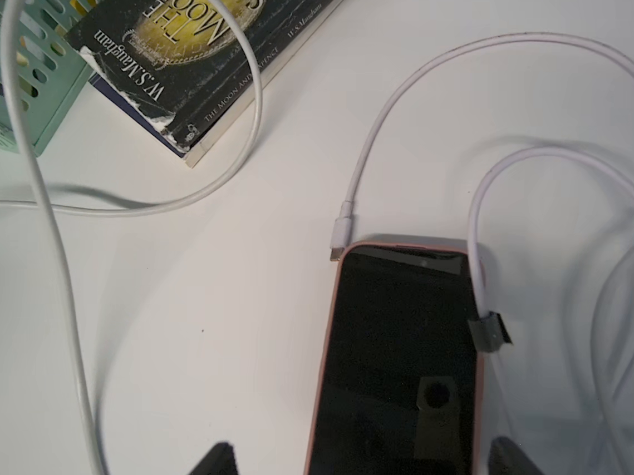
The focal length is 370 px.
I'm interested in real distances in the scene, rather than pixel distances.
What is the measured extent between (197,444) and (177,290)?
0.081m

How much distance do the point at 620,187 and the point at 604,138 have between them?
2.9cm

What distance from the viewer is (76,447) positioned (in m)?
0.216

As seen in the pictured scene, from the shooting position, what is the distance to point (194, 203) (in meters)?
0.256

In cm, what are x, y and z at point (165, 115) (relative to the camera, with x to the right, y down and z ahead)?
(-9.3, -7.1, 24.7)

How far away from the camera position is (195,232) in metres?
0.247

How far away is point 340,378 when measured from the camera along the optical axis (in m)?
0.179

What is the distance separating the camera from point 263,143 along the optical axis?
0.259 metres

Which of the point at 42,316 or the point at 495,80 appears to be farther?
the point at 42,316

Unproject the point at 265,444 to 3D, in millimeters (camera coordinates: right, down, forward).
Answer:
(-24, 95, 187)

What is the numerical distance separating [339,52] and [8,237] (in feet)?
0.875

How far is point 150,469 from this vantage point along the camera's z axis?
20.0 centimetres

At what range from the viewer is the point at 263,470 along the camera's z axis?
183 millimetres

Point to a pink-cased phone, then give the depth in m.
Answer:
[397,356], 0.174 m

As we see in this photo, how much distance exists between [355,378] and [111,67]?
0.843 feet

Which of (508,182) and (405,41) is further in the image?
(405,41)

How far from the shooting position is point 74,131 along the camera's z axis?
12.46 inches

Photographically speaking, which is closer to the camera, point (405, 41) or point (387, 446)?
point (387, 446)
